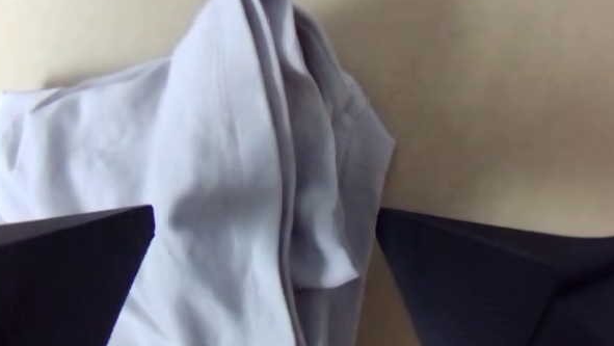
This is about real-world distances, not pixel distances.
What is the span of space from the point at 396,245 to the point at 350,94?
2.65 inches

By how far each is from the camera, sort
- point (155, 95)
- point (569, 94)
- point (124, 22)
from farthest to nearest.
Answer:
1. point (124, 22)
2. point (155, 95)
3. point (569, 94)

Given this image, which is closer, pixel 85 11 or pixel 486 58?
pixel 486 58

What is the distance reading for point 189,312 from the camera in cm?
13.7

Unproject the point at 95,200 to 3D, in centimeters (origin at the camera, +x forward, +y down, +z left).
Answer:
(17.3, 1.8, 11.6)

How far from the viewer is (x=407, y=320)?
0.150m

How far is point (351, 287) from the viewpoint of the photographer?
0.462 ft

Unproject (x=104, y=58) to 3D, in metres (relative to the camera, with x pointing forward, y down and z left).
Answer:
(0.217, -0.080, 0.145)

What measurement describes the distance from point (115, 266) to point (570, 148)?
0.593ft

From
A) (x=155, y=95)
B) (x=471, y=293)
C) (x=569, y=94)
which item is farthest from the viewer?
(x=155, y=95)

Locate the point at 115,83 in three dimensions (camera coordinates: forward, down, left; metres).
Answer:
(0.172, -0.047, 0.105)

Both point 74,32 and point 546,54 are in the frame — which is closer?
point 546,54

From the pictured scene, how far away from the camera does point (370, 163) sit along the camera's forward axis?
0.146 metres

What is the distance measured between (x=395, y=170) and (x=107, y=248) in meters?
0.118

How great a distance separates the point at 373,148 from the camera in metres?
0.148

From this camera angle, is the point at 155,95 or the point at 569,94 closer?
the point at 569,94

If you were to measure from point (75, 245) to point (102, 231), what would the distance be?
0.011 metres

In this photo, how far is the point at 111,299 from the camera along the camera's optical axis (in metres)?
0.078

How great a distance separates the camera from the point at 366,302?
15.1 cm

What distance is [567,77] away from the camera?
0.132m

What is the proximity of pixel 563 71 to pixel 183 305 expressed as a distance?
201 millimetres

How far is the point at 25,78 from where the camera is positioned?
252mm

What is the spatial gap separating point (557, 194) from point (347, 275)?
103 millimetres
